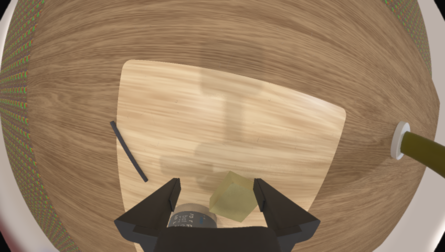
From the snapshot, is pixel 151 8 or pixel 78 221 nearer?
pixel 151 8

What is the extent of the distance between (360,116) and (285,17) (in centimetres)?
17.9

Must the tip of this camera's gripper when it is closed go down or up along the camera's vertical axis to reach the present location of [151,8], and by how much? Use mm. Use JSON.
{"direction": "up", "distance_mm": 184}

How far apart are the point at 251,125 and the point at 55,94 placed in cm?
30.1

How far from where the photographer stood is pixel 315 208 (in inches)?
7.77

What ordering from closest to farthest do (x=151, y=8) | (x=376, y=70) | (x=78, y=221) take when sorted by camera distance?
(x=151, y=8) < (x=376, y=70) < (x=78, y=221)

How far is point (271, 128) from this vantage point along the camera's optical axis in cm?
16.0

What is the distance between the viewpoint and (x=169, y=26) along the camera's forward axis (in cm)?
13.1

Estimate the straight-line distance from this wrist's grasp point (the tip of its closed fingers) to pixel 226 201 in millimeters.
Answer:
40

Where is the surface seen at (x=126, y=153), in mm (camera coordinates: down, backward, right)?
(33, -154, -113)

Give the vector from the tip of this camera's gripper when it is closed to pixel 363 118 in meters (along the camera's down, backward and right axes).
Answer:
(-0.062, -0.040, 0.224)

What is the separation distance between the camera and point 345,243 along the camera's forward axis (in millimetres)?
258

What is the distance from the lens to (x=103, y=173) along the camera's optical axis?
16.5 centimetres

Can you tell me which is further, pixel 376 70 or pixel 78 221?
pixel 78 221

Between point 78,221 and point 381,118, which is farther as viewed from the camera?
point 78,221

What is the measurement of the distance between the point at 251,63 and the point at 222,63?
2.9cm

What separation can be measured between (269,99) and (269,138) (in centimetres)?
4.3

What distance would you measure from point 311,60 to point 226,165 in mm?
156

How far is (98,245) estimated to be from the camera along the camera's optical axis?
0.21 meters

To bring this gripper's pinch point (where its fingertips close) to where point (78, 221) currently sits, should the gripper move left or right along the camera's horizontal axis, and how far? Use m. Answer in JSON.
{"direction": "left", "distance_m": 0.341}

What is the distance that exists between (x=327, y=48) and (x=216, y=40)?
13.7 cm

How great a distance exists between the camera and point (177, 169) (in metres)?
0.17

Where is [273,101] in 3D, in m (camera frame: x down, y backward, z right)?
(-0.026, -0.154, 0.053)

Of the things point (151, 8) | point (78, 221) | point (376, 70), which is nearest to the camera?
point (151, 8)

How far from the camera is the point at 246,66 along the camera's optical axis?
145 mm

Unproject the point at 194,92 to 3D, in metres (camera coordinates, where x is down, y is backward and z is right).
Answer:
(-0.034, -0.148, -0.028)

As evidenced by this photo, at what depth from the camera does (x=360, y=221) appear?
0.24m
